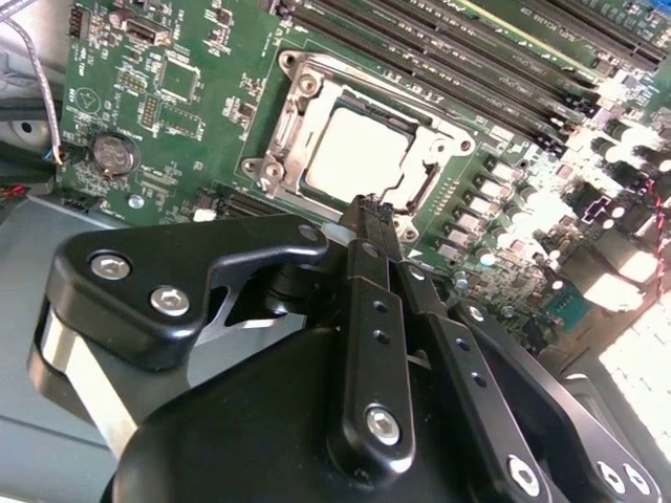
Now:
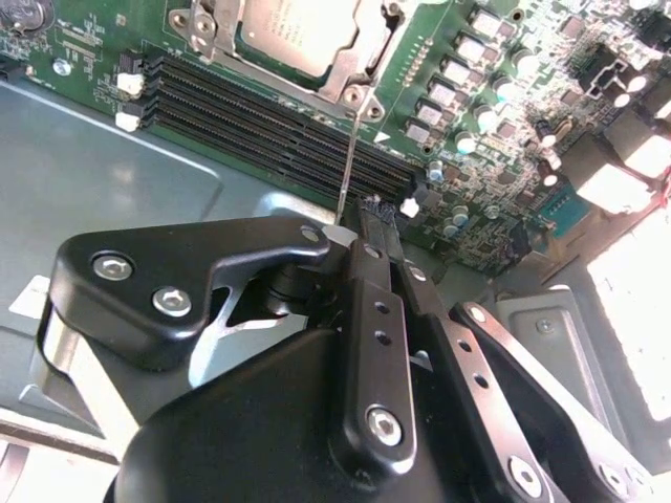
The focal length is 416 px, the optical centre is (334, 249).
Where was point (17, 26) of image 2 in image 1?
[106, 172]
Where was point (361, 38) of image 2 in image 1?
[405, 181]
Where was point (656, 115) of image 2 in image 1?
[633, 233]
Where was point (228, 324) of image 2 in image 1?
on the gripper
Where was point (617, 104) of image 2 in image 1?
[605, 226]
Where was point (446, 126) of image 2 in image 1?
[468, 243]
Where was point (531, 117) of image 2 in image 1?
[537, 236]
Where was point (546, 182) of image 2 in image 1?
[554, 286]
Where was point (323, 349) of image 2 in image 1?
on the gripper
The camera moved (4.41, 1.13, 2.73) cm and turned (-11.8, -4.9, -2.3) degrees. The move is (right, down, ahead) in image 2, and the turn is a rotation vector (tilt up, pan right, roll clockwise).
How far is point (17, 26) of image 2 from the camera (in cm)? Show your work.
Same point in image 1: (106, 172)
Lens distortion: small
Without the rotation = (106, 172) rotated by (11.8, 4.9, 2.3) degrees = (143, 75)
Parallax in x = 143 − 17 = 126 px
Pixels from centre = 143 − 334 = -191 px
Depth = (focal length × move right − pixels from centre × move ahead) ÷ parallax = (416 × 4.41 − (-191) × 2.73) ÷ 126 = (1834.56 − (-521.43)) ÷ 126 = 2355.99 ÷ 126 = 18.7 cm
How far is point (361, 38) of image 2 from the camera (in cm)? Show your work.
Same point in image 1: (405, 181)
Lens distortion: small
Without the rotation = (405, 181) rotated by (11.8, 4.9, 2.3) degrees = (452, 90)
Parallax in x = 452 − 361 = 91 px
Pixels from centre = 452 − 334 = 118 px
Depth = (focal length × move right − pixels from centre × move ahead) ÷ parallax = (416 × 4.41 − 118 × 2.73) ÷ 91 = (1834.56 − 322.14) ÷ 91 = 1512.42 ÷ 91 = 16.6 cm
